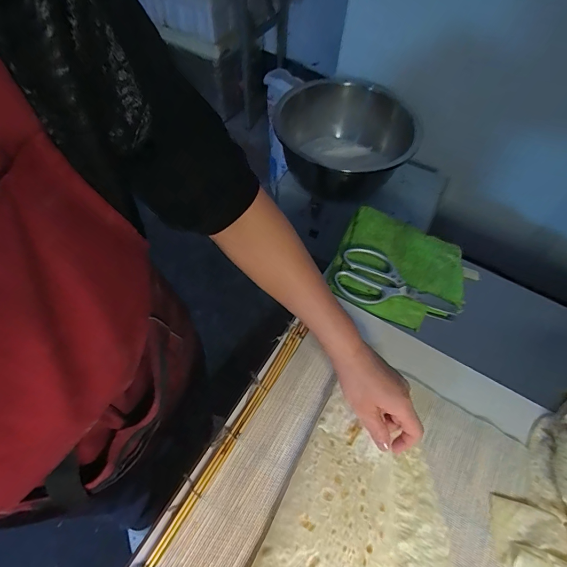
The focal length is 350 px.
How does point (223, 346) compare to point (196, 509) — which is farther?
point (223, 346)

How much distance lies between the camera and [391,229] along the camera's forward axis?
0.669 meters

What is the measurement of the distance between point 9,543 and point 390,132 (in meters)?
1.724

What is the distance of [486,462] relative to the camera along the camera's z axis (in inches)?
18.05

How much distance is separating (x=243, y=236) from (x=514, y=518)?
0.461m

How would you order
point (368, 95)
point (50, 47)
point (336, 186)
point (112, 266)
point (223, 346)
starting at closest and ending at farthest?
point (50, 47) < point (112, 266) < point (336, 186) < point (368, 95) < point (223, 346)

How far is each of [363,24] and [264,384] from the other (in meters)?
1.135

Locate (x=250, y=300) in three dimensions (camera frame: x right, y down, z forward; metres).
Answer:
(-0.132, 0.070, 1.424)

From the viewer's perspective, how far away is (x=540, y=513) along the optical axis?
425 millimetres

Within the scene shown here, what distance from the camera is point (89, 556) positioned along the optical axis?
1059 mm

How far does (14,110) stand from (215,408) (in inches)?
50.33

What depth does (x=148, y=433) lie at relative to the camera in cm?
41.3

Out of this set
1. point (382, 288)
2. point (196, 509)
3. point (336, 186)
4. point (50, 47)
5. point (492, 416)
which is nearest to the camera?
point (50, 47)

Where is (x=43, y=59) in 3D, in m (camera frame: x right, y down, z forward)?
(-0.112, -0.104, 0.165)

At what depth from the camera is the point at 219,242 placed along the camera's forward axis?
379 mm

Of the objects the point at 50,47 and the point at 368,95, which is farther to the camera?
the point at 368,95

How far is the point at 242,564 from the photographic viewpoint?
1.286 ft

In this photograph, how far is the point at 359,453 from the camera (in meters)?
0.443

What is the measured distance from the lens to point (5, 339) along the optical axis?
0.594ft

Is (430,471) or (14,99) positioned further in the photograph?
(430,471)

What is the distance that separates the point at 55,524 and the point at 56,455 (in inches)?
46.40

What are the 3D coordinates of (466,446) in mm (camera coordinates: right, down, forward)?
(241, 215, 468)

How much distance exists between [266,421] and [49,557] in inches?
43.05
